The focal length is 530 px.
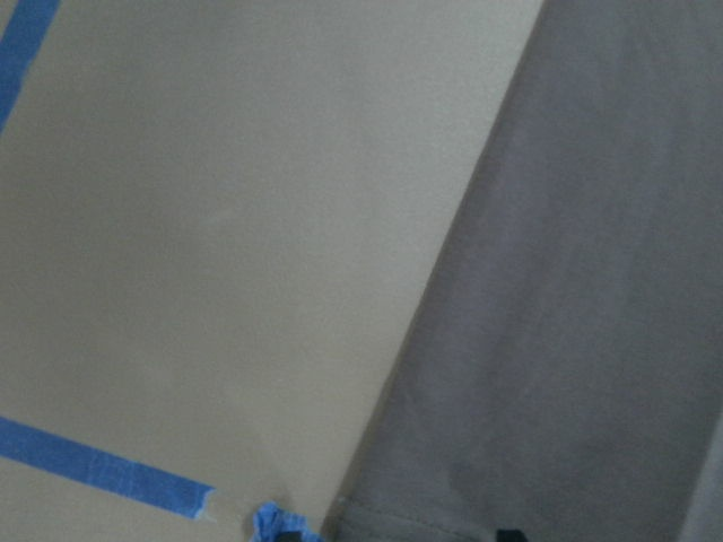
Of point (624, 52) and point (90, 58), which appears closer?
point (90, 58)

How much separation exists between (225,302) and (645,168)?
0.520ft

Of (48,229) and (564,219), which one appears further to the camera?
(564,219)

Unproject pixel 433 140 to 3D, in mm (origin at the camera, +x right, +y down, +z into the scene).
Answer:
(25, -47, 186)

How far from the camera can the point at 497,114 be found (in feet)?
0.617

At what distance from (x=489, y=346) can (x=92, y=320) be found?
0.134m

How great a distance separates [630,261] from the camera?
0.191m

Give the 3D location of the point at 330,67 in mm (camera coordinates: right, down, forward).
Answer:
(-11, -71, 180)

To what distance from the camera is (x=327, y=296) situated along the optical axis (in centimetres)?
18.1

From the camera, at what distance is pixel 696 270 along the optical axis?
193 millimetres

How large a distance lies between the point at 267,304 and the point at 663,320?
144 millimetres

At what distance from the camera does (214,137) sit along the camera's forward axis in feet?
0.576

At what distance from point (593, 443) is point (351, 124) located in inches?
5.60

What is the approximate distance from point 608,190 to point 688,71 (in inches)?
2.15

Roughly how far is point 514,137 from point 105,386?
0.163 metres

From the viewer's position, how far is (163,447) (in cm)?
17.2

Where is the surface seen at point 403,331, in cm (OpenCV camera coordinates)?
(1.5, 2.0, 18.4)

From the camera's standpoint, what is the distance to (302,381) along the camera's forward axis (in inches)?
7.04

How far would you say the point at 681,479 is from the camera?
0.625 ft

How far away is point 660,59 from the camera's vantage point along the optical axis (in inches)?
7.60
